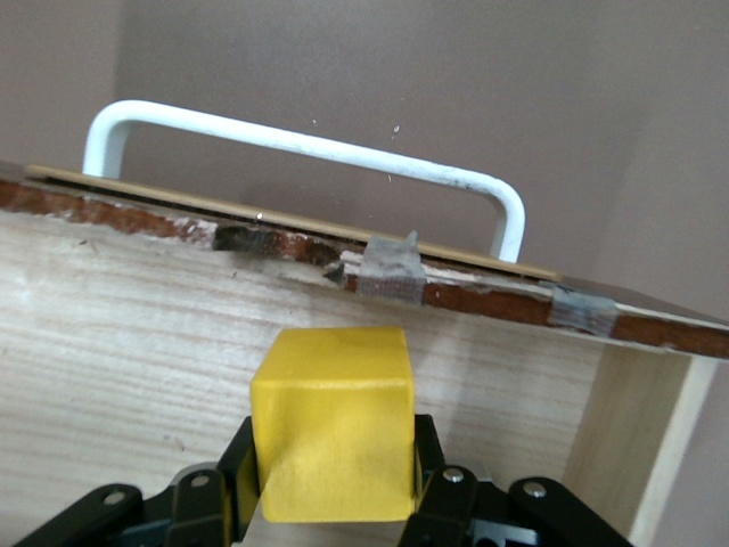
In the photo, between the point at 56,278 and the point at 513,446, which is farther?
the point at 513,446

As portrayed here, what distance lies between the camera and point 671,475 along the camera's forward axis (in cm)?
17.2

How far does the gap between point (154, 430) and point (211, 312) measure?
0.07 metres

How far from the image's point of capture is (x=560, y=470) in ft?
0.74

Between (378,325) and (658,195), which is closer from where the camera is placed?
(378,325)

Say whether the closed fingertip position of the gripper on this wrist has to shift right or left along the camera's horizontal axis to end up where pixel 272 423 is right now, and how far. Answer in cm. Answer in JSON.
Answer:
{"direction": "left", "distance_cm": 1.8}

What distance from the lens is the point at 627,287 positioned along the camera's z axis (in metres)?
0.33

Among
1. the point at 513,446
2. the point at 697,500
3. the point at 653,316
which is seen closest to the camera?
the point at 653,316

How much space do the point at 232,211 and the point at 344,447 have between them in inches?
3.47

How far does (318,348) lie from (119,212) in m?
0.08

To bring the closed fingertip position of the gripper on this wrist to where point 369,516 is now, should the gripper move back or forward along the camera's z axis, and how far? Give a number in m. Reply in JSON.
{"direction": "back", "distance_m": 0.022}

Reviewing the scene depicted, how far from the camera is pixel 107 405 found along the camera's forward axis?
21.2cm

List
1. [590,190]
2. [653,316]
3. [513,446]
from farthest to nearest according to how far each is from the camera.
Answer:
[590,190]
[513,446]
[653,316]

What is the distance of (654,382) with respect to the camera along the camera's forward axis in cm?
17.7

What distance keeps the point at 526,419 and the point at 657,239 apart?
0.645 ft

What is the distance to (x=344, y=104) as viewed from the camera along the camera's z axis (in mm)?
295

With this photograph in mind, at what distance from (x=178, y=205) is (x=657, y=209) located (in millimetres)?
324

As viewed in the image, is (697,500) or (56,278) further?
(697,500)

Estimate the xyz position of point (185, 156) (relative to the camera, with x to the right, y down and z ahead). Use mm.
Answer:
(-124, -81, 300)

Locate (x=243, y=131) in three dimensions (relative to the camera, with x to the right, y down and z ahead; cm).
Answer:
(-4.5, -5.2, 15.8)

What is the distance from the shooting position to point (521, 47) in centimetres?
28.8

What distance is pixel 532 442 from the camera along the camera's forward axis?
221mm

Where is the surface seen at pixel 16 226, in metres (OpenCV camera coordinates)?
(-0.154, -0.022, 0.192)

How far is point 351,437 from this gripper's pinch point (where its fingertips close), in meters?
0.03

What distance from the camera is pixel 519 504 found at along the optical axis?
0.333 feet

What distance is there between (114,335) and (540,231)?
0.906ft

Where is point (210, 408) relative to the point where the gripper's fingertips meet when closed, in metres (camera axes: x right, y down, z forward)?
(-0.065, 0.005, 0.049)
